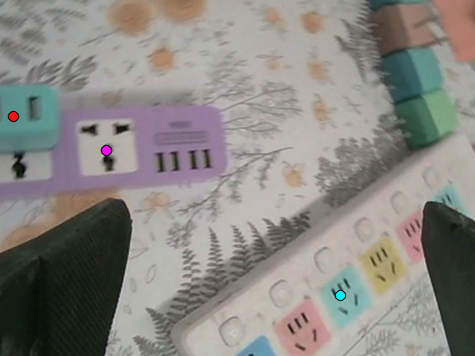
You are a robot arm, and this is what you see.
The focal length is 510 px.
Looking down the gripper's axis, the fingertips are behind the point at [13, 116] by 8.8 centimetres.
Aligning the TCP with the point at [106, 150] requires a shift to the left.
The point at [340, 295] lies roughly 23.8 centimetres from the fingertips.
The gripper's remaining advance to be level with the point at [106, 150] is 11.5 centimetres.
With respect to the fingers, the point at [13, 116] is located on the left.
